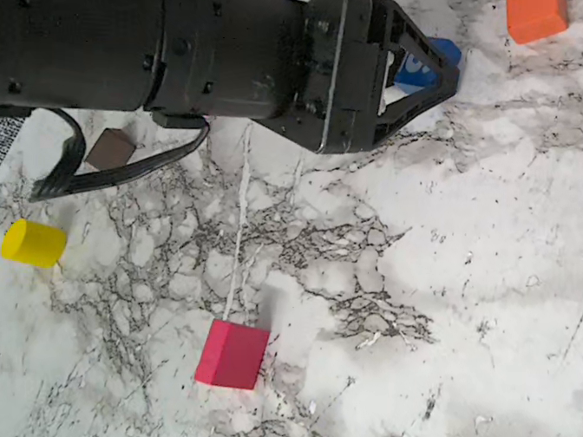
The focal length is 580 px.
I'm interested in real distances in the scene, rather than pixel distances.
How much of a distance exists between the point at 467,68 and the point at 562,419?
18.0 centimetres

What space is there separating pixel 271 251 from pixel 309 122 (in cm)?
13.6

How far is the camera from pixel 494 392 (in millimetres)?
249

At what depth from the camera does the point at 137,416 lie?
1.358 ft

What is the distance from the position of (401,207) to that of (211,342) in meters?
0.119

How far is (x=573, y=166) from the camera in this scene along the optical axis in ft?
0.817

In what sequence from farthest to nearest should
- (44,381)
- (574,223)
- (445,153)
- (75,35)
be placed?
(44,381)
(445,153)
(574,223)
(75,35)

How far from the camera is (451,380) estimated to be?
0.266 m

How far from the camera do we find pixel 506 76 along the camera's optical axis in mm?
292

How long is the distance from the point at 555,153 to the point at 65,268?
0.404 metres

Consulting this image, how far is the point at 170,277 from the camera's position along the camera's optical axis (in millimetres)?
438

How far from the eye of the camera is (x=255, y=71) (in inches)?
9.65

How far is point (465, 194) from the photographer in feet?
0.947

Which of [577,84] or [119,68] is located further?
[577,84]

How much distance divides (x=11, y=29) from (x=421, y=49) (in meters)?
0.163

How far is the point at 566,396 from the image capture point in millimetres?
225

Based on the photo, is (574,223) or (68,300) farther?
(68,300)

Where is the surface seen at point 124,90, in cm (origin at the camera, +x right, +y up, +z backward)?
(-5.4, 4.4, -23.0)

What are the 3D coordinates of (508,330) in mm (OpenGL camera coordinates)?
(97, -48, -252)

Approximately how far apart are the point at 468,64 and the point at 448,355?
15.0 centimetres

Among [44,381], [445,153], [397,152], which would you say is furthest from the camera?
[44,381]

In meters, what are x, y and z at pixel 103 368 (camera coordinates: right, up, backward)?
(-0.112, -0.090, -0.455)

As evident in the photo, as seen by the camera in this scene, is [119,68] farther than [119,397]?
No
